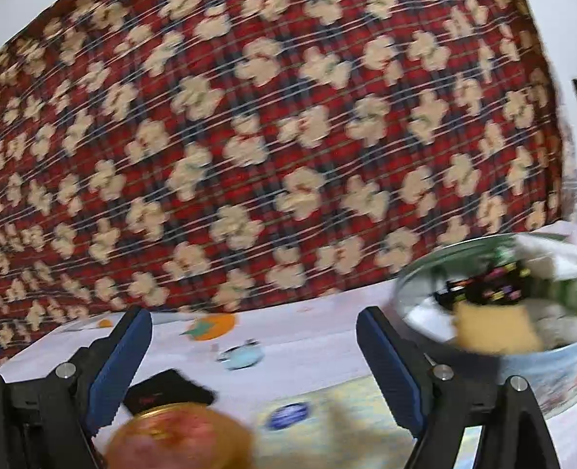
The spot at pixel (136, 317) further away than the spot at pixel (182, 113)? No
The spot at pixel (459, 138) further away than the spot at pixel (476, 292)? Yes
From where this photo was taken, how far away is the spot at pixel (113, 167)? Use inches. 16.7 inches.
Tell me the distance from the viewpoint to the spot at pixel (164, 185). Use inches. Approximately 16.9 inches.
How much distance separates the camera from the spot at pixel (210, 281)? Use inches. Maybe 18.5 inches.
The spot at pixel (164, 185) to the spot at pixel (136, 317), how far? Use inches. My estimate is 14.7 inches.
